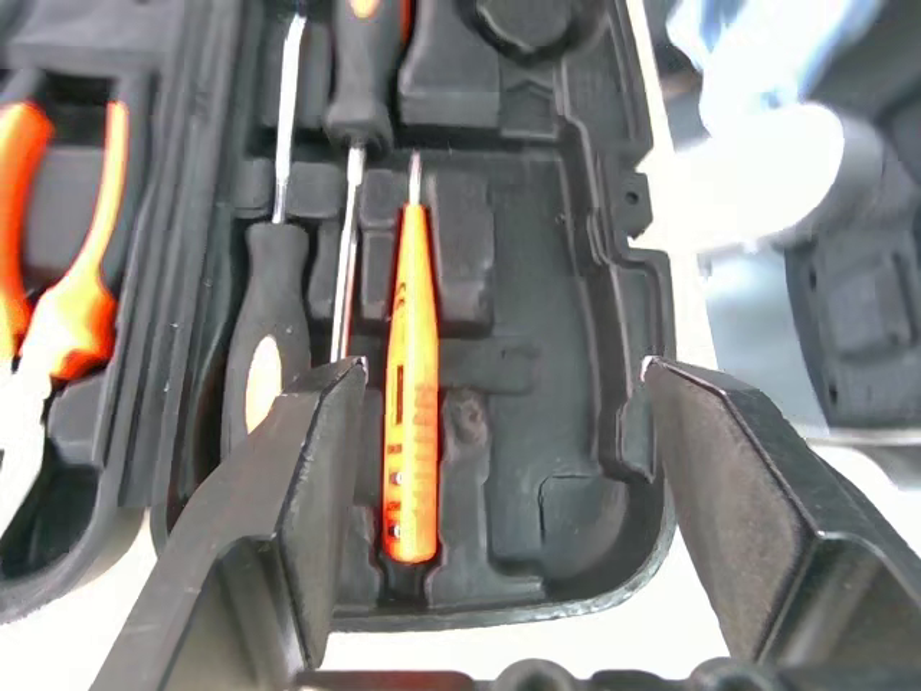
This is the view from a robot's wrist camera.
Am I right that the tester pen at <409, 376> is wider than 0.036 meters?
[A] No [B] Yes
[A]
